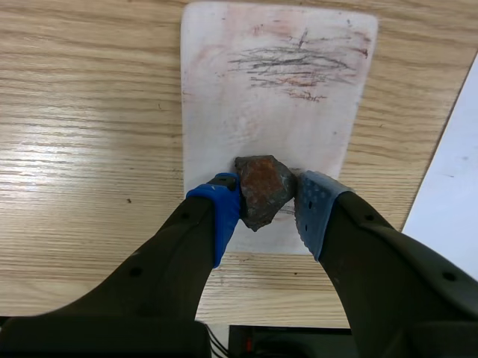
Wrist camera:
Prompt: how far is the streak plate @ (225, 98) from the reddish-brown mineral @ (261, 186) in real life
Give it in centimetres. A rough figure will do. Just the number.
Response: 4

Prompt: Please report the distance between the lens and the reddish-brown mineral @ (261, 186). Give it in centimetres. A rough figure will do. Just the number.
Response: 13

